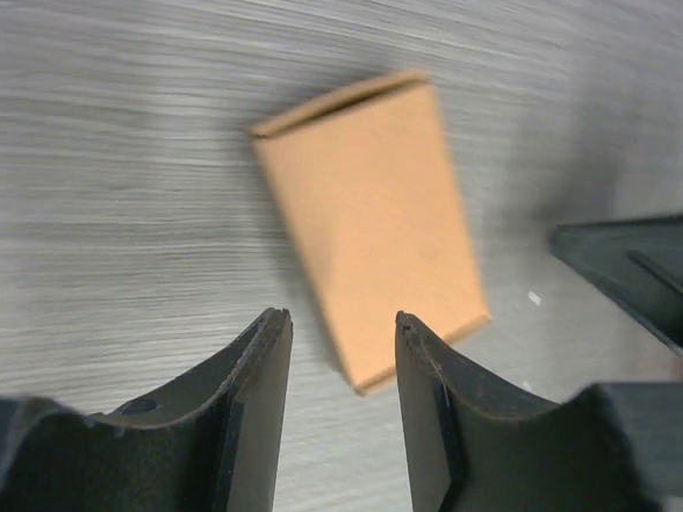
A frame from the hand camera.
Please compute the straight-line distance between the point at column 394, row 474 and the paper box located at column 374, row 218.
About 17 cm.

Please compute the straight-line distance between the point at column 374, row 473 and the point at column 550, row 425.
About 25 cm.

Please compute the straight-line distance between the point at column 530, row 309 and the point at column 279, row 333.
About 22 cm.

